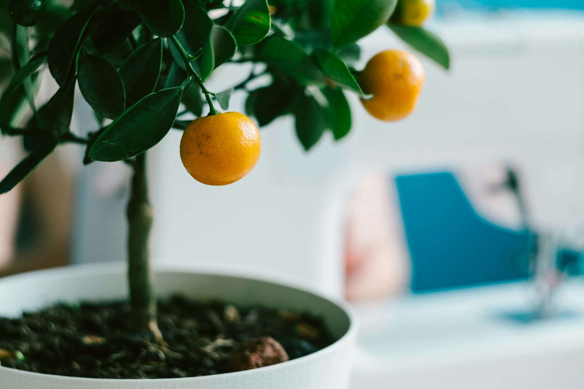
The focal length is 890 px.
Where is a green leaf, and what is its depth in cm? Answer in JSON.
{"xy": [138, 127], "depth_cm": 38.3}
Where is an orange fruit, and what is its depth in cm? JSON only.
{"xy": [220, 148], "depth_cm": 38.8}
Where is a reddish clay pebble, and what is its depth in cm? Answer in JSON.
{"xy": [258, 354], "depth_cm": 47.4}
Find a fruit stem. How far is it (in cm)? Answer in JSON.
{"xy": [194, 74], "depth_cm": 38.6}
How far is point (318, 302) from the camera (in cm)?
56.7
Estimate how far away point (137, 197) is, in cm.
52.8
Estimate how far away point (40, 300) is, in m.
0.590
